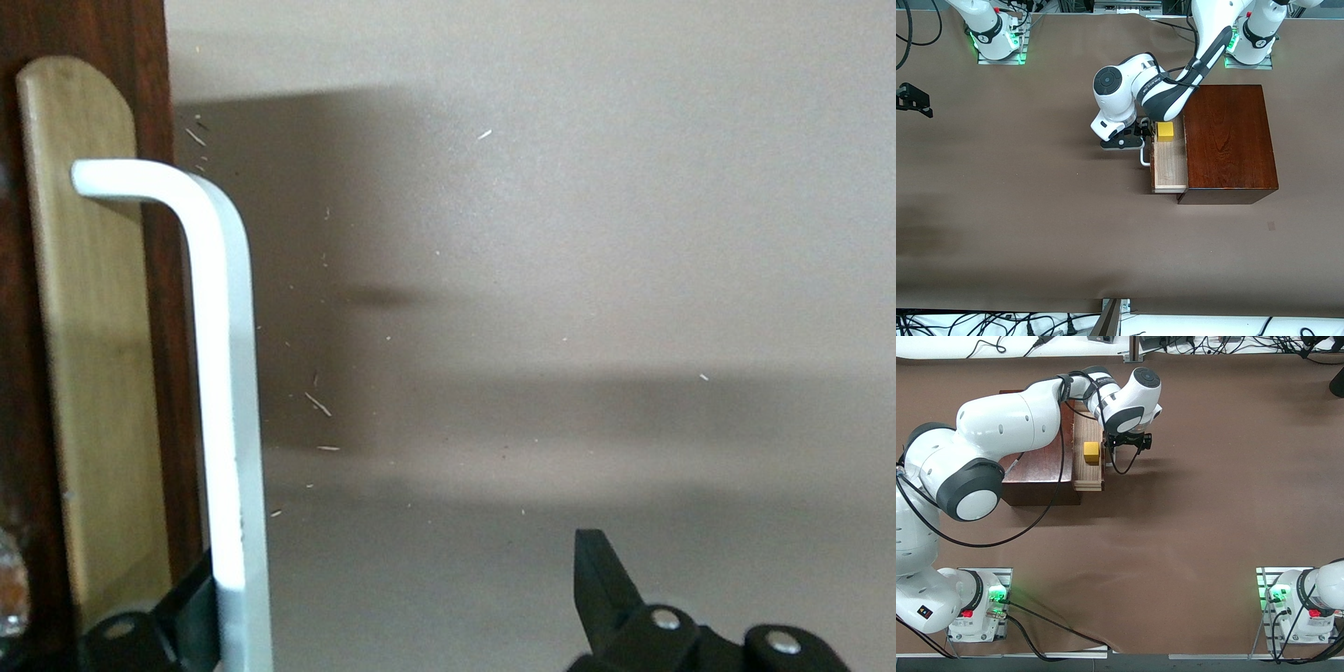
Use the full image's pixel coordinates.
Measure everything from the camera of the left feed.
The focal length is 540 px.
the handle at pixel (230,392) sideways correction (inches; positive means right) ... -1.4
